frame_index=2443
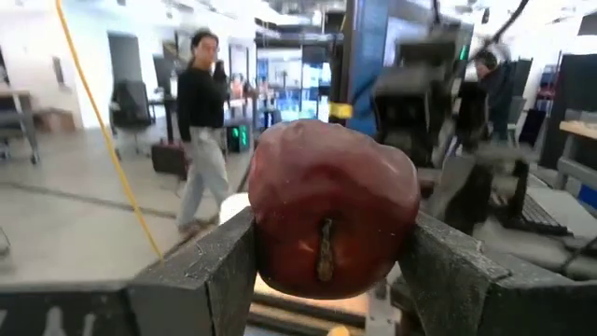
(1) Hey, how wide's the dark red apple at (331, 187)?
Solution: Roughly 53 mm
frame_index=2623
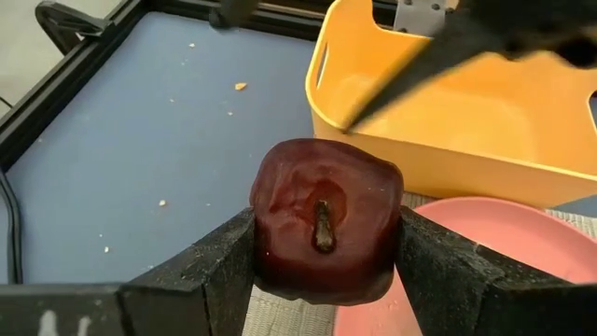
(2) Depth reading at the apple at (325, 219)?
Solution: Roughly 96 mm
